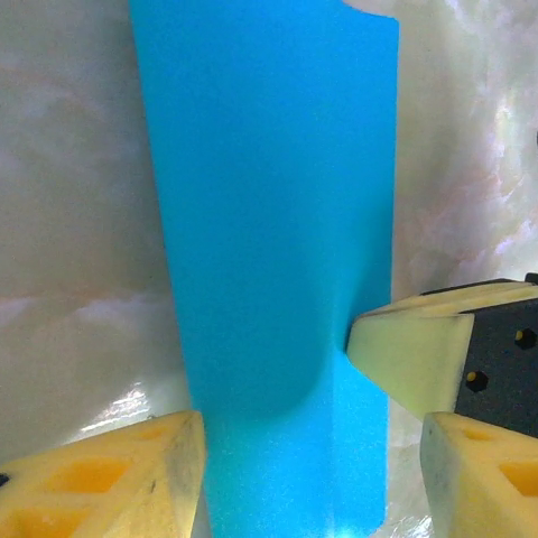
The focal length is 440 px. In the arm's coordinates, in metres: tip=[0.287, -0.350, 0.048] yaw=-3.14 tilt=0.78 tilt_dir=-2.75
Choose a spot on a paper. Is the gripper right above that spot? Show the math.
Paper: pixel (262, 224)
Where the gripper would land: (233, 358)
Error right in the picture ≈ 0.009 m
Error up in the picture ≈ 0.035 m
Picture right, in the arm's axes = (cos(yaw), sin(yaw)) = (cos(-3.14), sin(-3.14)) = (-1.000, -0.002)
Picture up, in the arm's axes = (-sin(yaw), cos(yaw)) = (0.002, -1.000)
Move = error right · picture right + error up · picture up = 0.009 · (-1.000, -0.002) + 0.035 · (0.002, -1.000) = (-0.009, -0.035) m
New position = tip + move = (0.287, -0.350) + (-0.009, -0.035) = (0.278, -0.385) m
Length of the move = √((-0.009)² + (-0.035)²) = 0.036 m
Lined up (within 0.02 m)? 0.036 ≥ 0.02, so no
